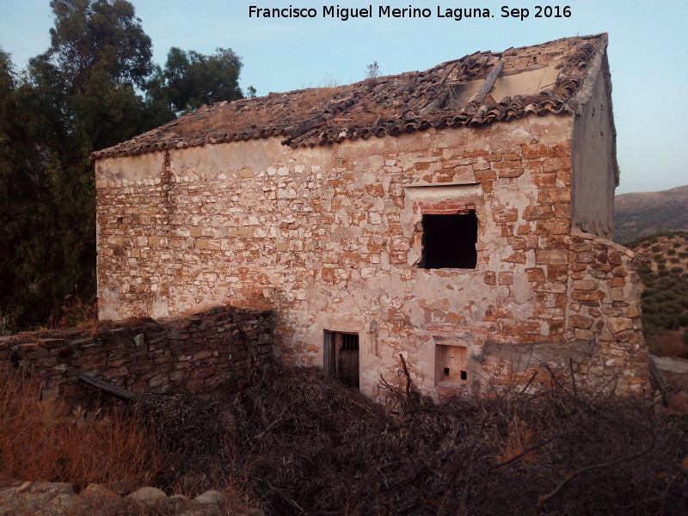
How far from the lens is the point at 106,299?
1086cm

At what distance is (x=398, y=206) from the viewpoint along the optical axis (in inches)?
302

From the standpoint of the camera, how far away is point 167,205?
9977mm

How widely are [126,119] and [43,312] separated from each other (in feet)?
20.2

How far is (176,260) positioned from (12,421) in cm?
555

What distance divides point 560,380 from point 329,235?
3972 mm

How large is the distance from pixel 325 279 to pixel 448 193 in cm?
241

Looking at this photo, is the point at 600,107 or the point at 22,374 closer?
the point at 22,374

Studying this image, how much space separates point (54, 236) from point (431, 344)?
1131 centimetres

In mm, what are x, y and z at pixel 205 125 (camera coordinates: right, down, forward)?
(-3034, -2884, 11109)

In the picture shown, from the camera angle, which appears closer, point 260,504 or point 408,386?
point 260,504

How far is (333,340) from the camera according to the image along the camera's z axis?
8.48 m

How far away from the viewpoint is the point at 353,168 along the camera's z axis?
26.4ft

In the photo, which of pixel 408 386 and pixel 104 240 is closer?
pixel 408 386

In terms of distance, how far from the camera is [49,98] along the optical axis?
47.6 feet

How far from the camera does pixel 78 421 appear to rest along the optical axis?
519cm

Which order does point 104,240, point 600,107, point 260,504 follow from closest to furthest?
point 260,504 < point 600,107 < point 104,240

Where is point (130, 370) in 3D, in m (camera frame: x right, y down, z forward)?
(-2.70, 1.42, 6.43)

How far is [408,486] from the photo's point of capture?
14.7ft

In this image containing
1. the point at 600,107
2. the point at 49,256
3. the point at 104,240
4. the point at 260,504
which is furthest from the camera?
the point at 49,256

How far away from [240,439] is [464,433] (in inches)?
103

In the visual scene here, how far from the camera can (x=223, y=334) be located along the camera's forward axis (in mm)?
7812

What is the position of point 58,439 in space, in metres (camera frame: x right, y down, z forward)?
(-2.43, 1.54, 4.33)
